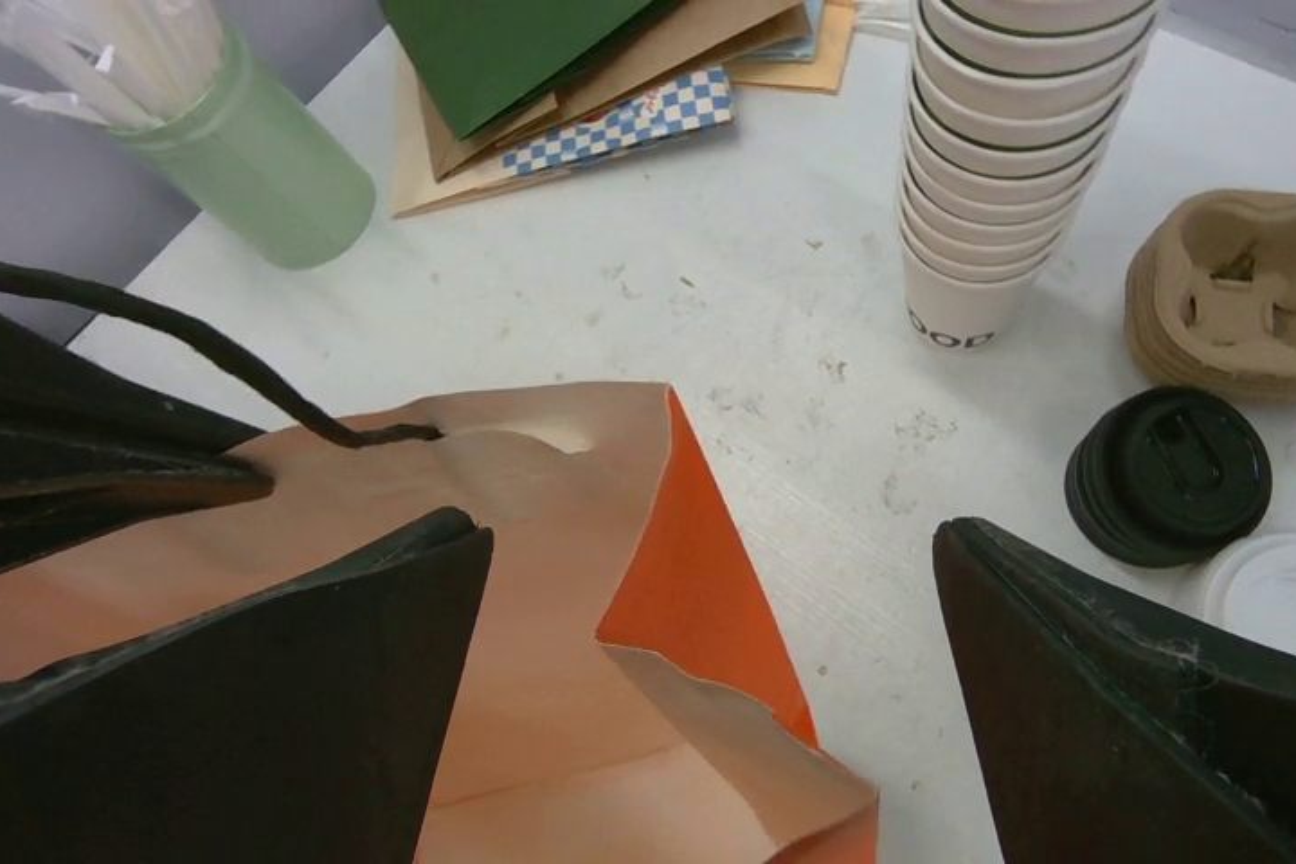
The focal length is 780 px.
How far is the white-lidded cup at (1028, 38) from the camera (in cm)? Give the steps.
True span ≈ 6.6 cm
Edge pixels: (936, 36), (1136, 41)
Span in pixels = √((1136 - 936)² + (41 - 36)²) = 200 px
Depth = focal length × true span / span in pixels = 780 × 6.6 / 200 = 25.7 cm
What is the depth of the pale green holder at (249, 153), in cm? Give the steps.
True span ≈ 14.4 cm
Edge pixels: (195, 105), (333, 257)
Span in pixels = √((333 - 195)² + (257 - 105)²) = 205 px
Depth = focal length × true span / span in pixels = 780 × 14.4 / 205 = 54.8 cm
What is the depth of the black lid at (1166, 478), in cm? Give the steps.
True span ≈ 8.5 cm
Edge pixels: (1124, 404), (1210, 554)
Span in pixels = √((1210 - 1124)² + (554 - 404)²) = 173 px
Depth = focal length × true span / span in pixels = 780 × 8.5 / 173 = 38.3 cm
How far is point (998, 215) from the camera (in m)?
0.338
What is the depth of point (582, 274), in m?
0.565
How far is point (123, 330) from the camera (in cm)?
61.8
